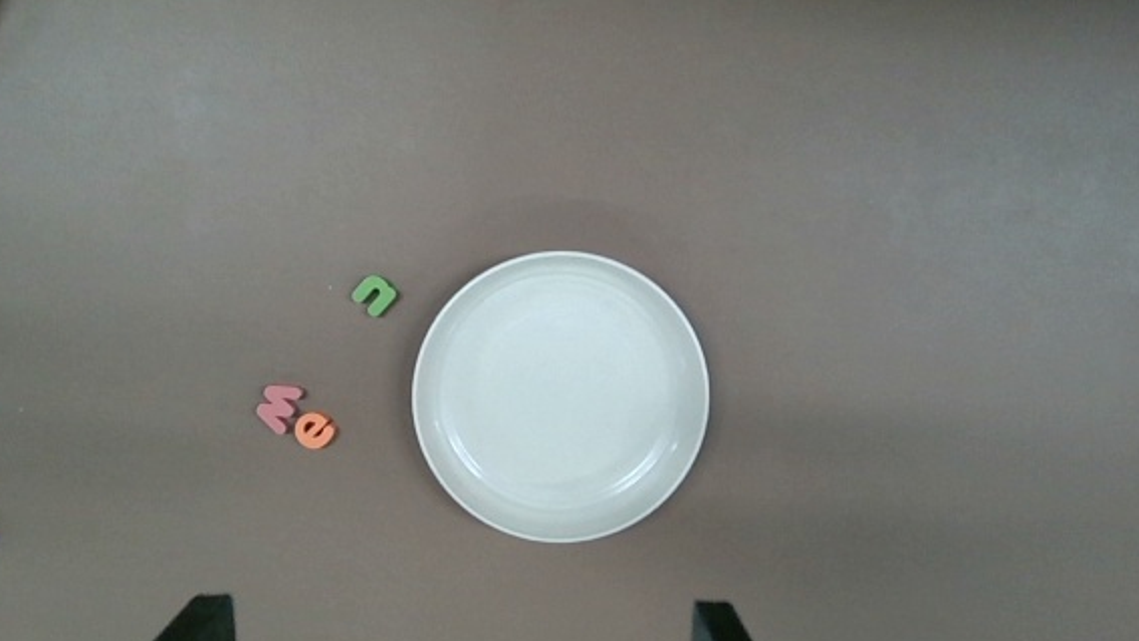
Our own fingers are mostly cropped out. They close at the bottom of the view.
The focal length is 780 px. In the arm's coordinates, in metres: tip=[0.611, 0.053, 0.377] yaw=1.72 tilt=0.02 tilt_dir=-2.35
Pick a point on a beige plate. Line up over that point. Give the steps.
Beige plate: pixel (639, 455)
Going straight down, the gripper lands at: (507, 368)
Error right in the image ≈ 0.092 m
Error up in the image ≈ -0.062 m
Image right, in the arm's axes = (cos(yaw), sin(yaw)) = (cos(1.72), sin(1.72)) = (-0.149, 0.989)
Image up, in the arm's axes = (-sin(yaw), cos(yaw)) = (-0.989, -0.149)
Move = error right * image right + error up * image up = 0.092 * (-0.149, 0.989) + (-0.062) * (-0.989, -0.149) = (0.048, 0.100) m
Goal = tip + move = (0.611, 0.053) + (0.048, 0.100) = (0.659, 0.153) m
Length of the move = sqrt(0.048^2 + 0.100^2) = 0.111 m
Lined up already (within 0.02 m)? 0.111 >= 0.02, so no
